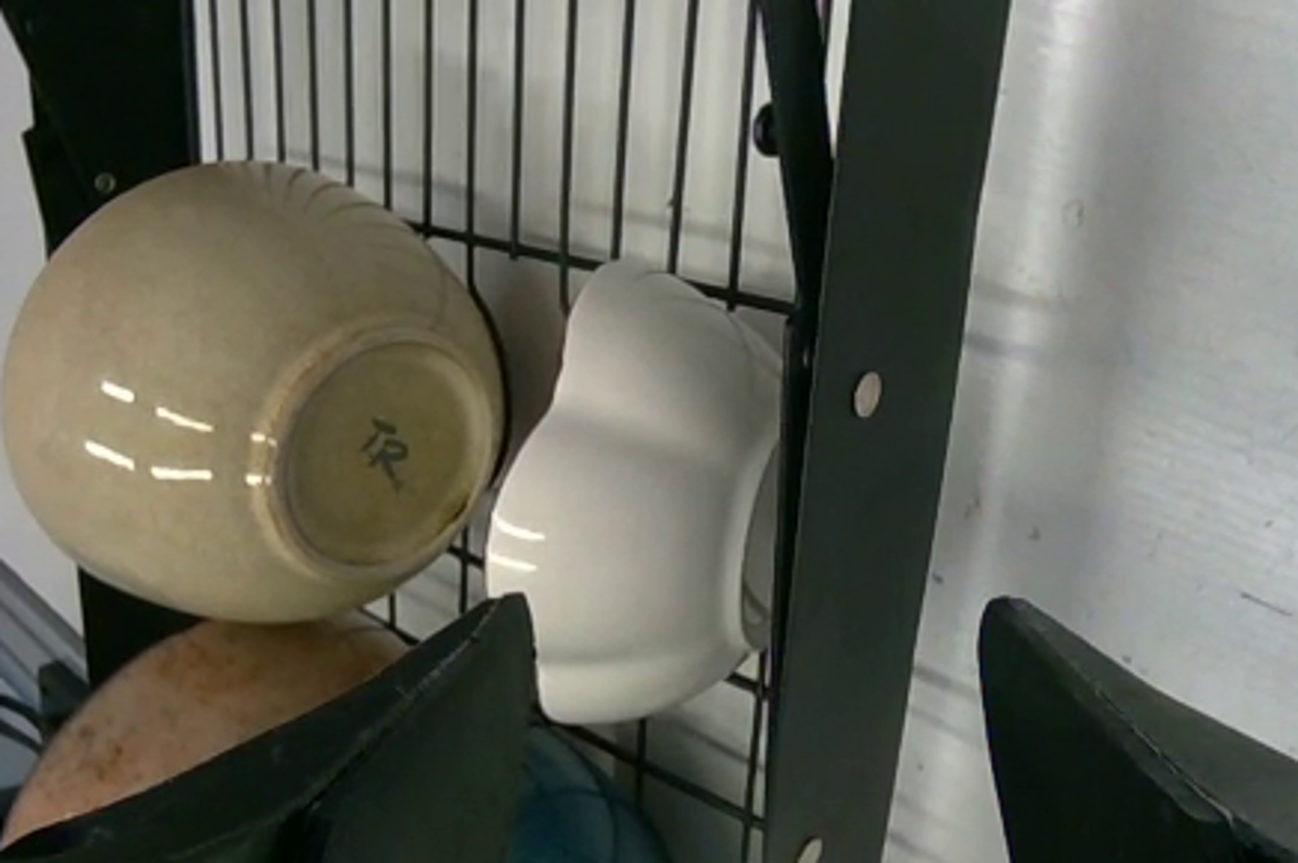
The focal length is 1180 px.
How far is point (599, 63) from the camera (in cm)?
29.0
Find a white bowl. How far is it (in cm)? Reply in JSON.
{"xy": [638, 495], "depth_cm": 21.6}
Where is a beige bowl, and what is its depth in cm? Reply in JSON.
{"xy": [251, 391], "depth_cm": 24.4}
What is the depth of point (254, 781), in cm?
8.6
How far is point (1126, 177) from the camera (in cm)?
22.1
